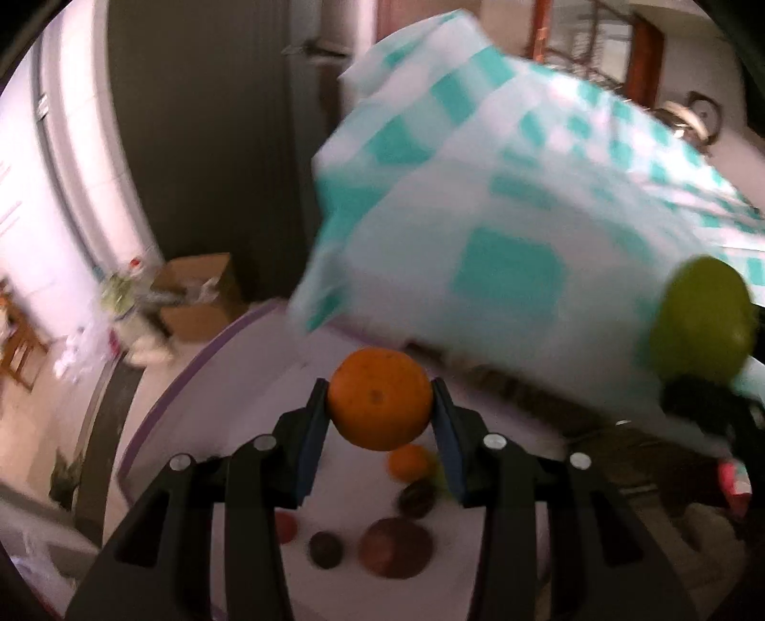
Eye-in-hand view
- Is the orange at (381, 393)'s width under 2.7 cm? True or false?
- False.
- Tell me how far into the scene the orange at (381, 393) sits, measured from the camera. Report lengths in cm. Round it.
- 10 cm.
